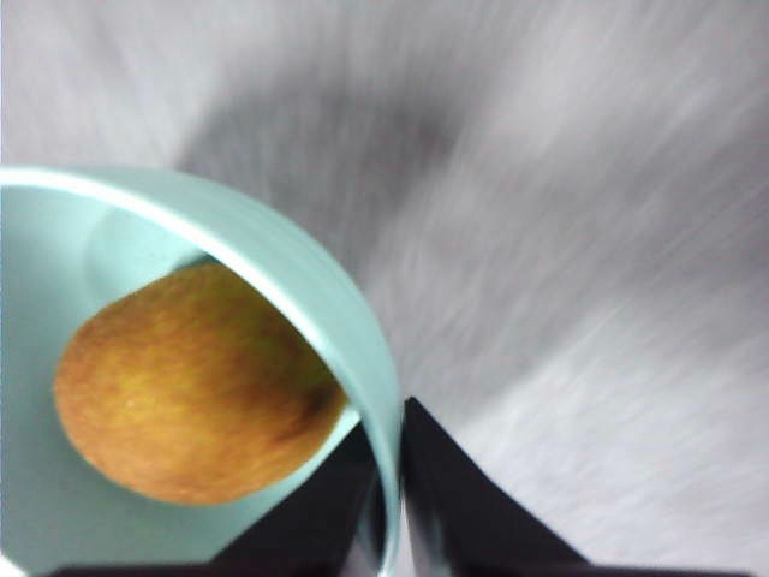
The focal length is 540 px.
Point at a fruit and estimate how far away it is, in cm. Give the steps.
Location: (190, 393)
Edges: (114, 303), (266, 485)
Size in the image = sqrt((266 - 114)^2 + (485 - 303)^2) = 237 px
Actual size: about 5.2 cm
Depth = focal length * actual size / size in the image = 540 * 5.2 / 237 = 11.8 cm
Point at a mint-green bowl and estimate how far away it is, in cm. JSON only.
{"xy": [94, 233], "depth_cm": 13.2}
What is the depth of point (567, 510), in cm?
17.4
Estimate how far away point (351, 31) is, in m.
0.134
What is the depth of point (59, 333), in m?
0.142
